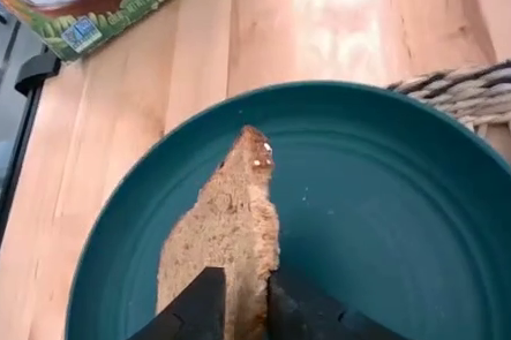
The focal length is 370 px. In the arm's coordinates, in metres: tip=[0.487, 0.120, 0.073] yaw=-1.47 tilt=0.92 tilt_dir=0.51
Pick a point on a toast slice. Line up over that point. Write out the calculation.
Toast slice: at (222, 231)
Where the gripper would land: (249, 273)
Error right in the picture ≈ -0.007 m
Error up in the picture ≈ 0.014 m
Picture right, in the arm's axes = (cos(yaw), sin(yaw)) = (cos(-1.47), sin(-1.47)) = (0.101, -0.995)
Picture up, in the arm's axes = (-sin(yaw), cos(yaw)) = (0.995, 0.101)
Move = error right × picture right + error up × picture up = -0.007 × (0.101, -0.995) + 0.014 × (0.995, 0.101) = (0.013, 0.008) m
New position = tip + move = (0.487, 0.120) + (0.013, 0.008) = (0.500, 0.128) m
Length of the move = √(0.013² + 0.008²) = 0.015 m
Lined up to begin with (within 0.02 m)? 0.015 < 0.02, so yes
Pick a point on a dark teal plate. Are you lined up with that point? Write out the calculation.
Dark teal plate: at (400, 209)
Where the gripper would land: (249, 273)
Error right in the picture ≈ 0.044 m
Error up in the picture ≈ 0.037 m
Picture right, in the arm's axes = (cos(yaw), sin(yaw)) = (cos(-1.47), sin(-1.47)) = (0.101, -0.995)
Picture up, in the arm's axes = (-sin(yaw), cos(yaw)) = (0.995, 0.101)
Move = error right × picture right + error up × picture up = 0.044 × (0.101, -0.995) + 0.037 × (0.995, 0.101) = (0.041, -0.040) m
New position = tip + move = (0.487, 0.120) + (0.041, -0.040) = (0.528, 0.080) m
Length of the move = √(0.041² + (-0.040)²) = 0.057 m
Lined up (within 0.02 m)? 0.057 ≥ 0.02, so no
